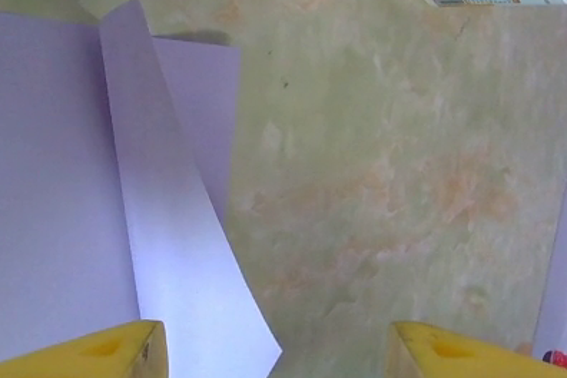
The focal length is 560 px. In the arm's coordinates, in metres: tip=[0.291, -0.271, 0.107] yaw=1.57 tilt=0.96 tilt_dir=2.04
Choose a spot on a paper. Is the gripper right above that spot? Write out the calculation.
Paper: pixel (42, 267)
Where the gripper would land: (10, 217)
Gap right in the picture ≈ 0.009 m
Gap up in the picture ≈ -0.016 m
Picture right, in the arm's axes = (cos(yaw), sin(yaw)) = (cos(1.57), sin(1.57)) = (0.001, 1.000)
Picture up, in the arm's axes = (-sin(yaw), cos(yaw)) = (-1.000, 0.001)
Move = gap right × picture right + gap up × picture up = 0.009 × (0.001, 1.000) + (-0.016) × (-1.000, 0.001) = (0.016, 0.009) m
New position = tip + move = (0.291, -0.271) + (0.016, 0.009) = (0.307, -0.262) m
Distance to move = √(0.016² + 0.009²) = 0.018 m
Lined up (within 0.02 m)? 0.018 < 0.02, so yes
